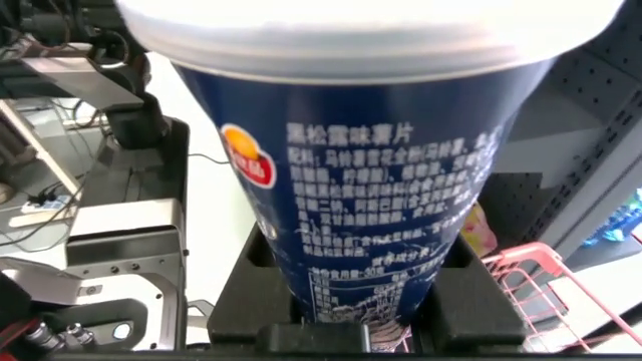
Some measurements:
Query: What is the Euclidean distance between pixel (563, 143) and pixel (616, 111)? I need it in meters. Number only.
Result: 0.068
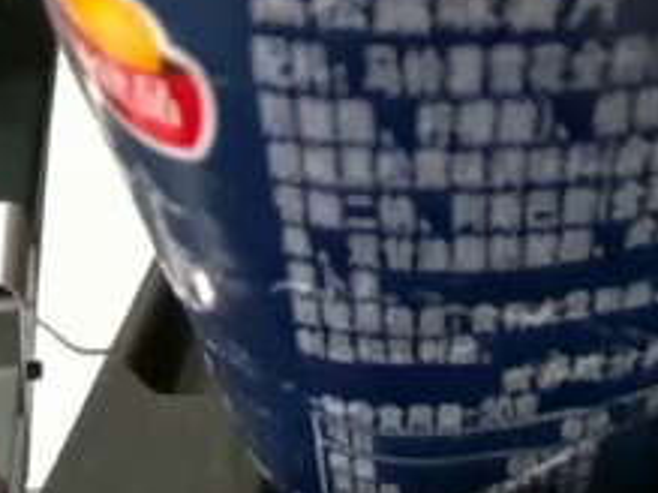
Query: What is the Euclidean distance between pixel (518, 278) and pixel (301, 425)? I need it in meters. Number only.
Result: 0.021
